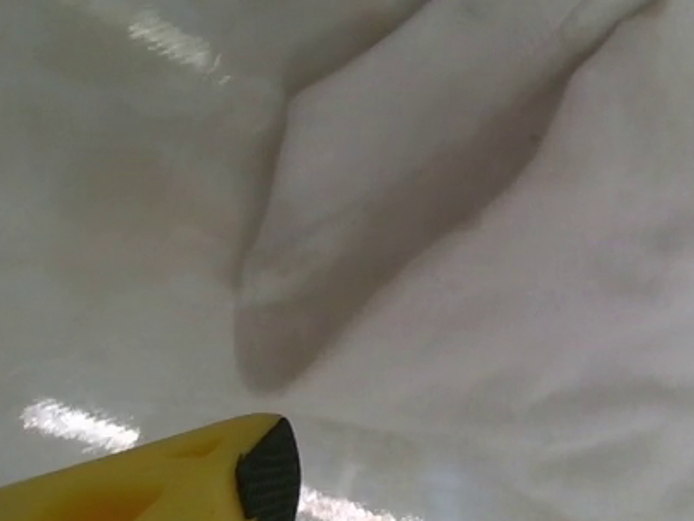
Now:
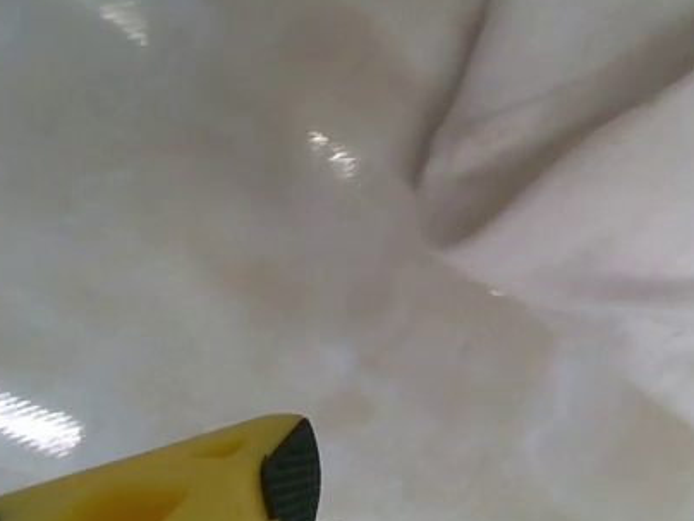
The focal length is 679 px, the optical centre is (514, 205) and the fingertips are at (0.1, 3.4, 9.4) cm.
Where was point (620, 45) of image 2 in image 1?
[443, 140]
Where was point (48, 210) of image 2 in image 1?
out of view
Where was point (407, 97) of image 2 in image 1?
[209, 229]
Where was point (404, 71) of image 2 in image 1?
[197, 204]
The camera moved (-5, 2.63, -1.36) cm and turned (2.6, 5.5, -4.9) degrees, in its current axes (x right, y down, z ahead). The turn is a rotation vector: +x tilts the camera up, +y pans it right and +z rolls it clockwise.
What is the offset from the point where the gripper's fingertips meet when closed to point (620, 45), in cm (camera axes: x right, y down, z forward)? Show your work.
In image 1: (443, 140)
Lens distortion: small
With the camera's turn undone = (443, 140) rotated by (-2.6, -5.5, 4.9) degrees = (381, 162)
Parallax in x = 381 - 620 = -239 px
Pixels from centre = 381 - 514 = -133 px
Depth = (focal length × move right - pixels from centre × move ahead) / parallax = (679 × (-5) - (-133) × (-1.36)) / (-239) = (-3395 - 180.88) / (-239) = -3575.88 / (-239) = 15.0 cm
Right of the camera = (x - centre x) × depth / focal length = (620 - 514) × 15.0 / 679 = 2.3 cm
Down from the camera = (y - centre y) × depth / focal length = (45 - 205) × 15.0 / 679 = -3.5 cm
From the fingertips = (right, down, depth) - fingertips = (2.3, -3.5, 15.0) - (0.1, 3.4, 9.4) = (2.2, -6.9, 5.6) cm
If I closed now, would that point be between the fingertips? no
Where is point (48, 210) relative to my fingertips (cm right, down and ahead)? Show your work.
In image 1: out of view, so can't triangulate
Depth by eye ≈ 11.9 cm
Right of the camera = (x - centre x) × depth / focal length = (48 - 514) × 11.9 / 679 = -8.2 cm
Down from the camera = (y - centre y) × depth / focal length = (210 - 205) × 11.9 / 679 = 0.1 cm
From the fingertips = (right, down, depth) - fingertips = (-8.2, 0.1, 11.9) - (0.1, 3.4, 9.4) = (-8.3, -3.3, 2.5) cm
If I closed now, would that point be between the fingertips? no
